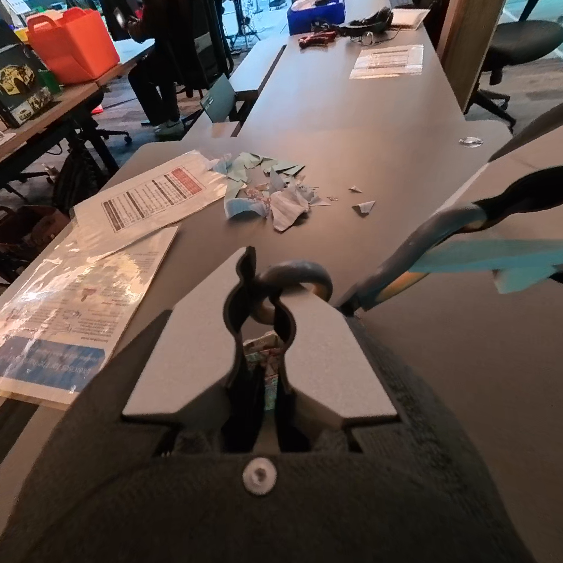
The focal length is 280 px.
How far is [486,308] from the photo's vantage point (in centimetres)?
30.2

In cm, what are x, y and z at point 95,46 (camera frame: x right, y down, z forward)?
(-120.7, -150.8, 173.1)

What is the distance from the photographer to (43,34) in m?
1.55

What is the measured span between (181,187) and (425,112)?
65.3 centimetres

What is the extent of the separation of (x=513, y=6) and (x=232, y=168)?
4.84 meters

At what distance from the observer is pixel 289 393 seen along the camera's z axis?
7.0cm

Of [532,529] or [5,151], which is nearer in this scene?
[532,529]

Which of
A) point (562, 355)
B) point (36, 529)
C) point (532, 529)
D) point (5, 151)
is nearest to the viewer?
point (36, 529)

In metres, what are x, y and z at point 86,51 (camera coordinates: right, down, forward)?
(-1.219, -1.430, 1.669)

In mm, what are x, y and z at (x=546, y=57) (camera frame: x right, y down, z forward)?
(2416, -2064, 2768)

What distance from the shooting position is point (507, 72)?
2676mm

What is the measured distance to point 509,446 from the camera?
8.87 inches

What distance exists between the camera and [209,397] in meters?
0.07

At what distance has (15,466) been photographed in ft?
0.80

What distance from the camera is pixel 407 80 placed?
89.0 centimetres

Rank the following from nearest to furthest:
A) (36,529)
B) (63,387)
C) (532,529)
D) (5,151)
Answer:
(36,529)
(532,529)
(63,387)
(5,151)

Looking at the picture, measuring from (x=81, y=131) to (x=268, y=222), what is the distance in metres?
2.80

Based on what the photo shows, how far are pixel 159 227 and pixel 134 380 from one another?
0.43 meters

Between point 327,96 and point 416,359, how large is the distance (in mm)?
898

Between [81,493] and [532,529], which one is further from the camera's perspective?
[532,529]

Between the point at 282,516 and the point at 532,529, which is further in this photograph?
the point at 532,529

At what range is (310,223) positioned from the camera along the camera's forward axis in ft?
1.37

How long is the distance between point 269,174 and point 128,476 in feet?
1.71
